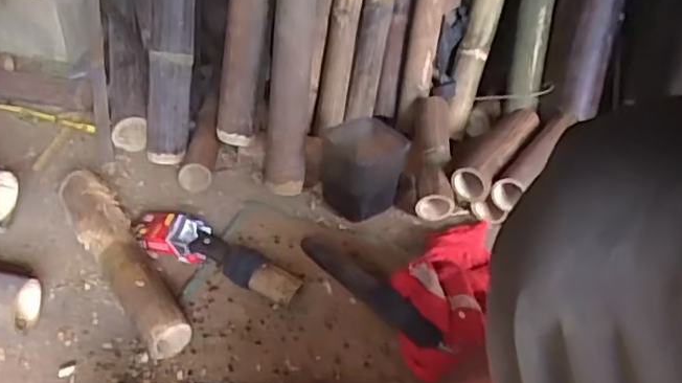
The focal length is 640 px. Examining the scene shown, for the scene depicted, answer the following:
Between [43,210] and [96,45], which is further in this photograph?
[96,45]

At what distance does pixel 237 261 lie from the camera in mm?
863

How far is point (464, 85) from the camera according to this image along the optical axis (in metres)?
1.199

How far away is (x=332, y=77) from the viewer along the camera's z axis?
3.857 feet

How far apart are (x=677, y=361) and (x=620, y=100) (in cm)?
111.4

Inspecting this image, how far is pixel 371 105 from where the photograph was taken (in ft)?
3.925

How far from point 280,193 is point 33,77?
610 millimetres

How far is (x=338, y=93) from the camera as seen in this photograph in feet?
3.851

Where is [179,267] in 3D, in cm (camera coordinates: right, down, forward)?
(-22.6, 10.6, 87.2)

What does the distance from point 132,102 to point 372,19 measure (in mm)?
456

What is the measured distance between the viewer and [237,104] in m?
1.028

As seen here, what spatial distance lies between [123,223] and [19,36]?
2.322 ft

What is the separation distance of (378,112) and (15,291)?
0.718m

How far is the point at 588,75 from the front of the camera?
1.164 meters

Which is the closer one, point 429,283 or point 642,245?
point 642,245

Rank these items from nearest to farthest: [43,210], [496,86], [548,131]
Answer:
[43,210]
[548,131]
[496,86]

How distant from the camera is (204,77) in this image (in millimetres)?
1387

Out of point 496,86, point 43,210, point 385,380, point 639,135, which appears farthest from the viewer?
point 496,86

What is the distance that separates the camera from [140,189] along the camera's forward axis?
100.3 centimetres

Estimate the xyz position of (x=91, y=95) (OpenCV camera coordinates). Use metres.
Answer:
(-0.470, -0.181, 1.157)

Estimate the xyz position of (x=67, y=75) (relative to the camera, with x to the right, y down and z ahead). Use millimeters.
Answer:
(-555, -236, 1243)

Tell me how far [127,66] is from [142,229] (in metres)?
0.395

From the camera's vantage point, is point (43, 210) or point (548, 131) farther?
point (548, 131)
